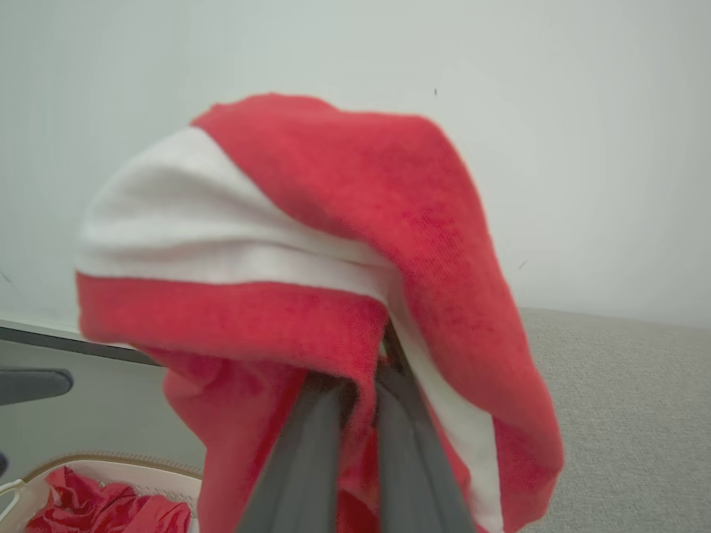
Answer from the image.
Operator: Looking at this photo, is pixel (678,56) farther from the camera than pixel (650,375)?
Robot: yes
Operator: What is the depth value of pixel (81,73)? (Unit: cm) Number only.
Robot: 59.8
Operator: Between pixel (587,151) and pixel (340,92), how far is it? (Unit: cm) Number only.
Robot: 35.9
